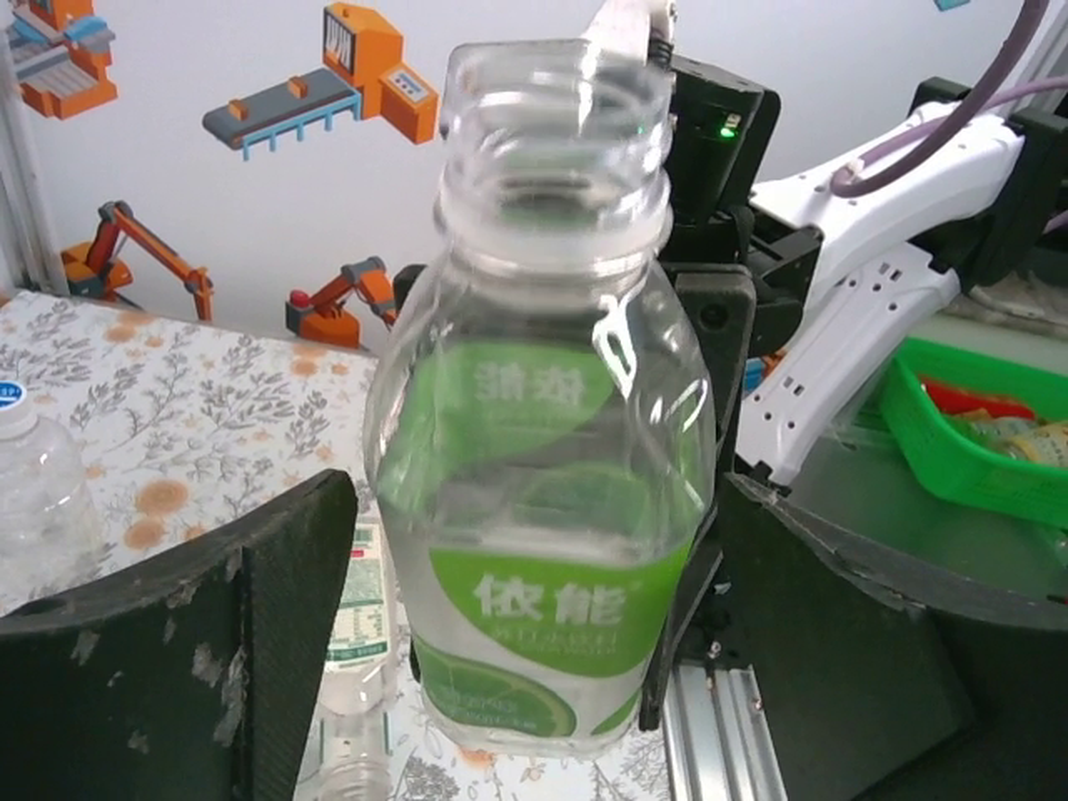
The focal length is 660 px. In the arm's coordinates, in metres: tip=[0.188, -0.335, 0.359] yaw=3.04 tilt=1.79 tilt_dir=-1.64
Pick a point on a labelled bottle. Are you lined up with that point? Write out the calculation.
Labelled bottle: pixel (543, 501)
Going straight down, the gripper lands: below the picture
Error right in the picture ≈ -0.001 m
Error up in the picture ≈ -0.027 m (measured in the arm's xy plane; from this camera angle, the point appears above the landing spot)
Picture right, in the arm's axes = (cos(yaw), sin(yaw)) = (cos(3.04), sin(3.04)) = (-0.995, 0.101)
Picture up, in the arm's axes = (-sin(yaw), cos(yaw)) = (-0.101, -0.995)
Move = error right · picture right + error up · picture up = -0.001 · (-0.995, 0.101) + (-0.027) · (-0.101, -0.995) = (0.004, 0.027) m
Target = tip + move = (0.188, -0.335) + (0.004, 0.027) = (0.192, -0.308) m
Length of the move = √(0.004² + 0.027²) = 0.027 m
Lined up (within 0.02 m)? 0.027 ≥ 0.02, so no
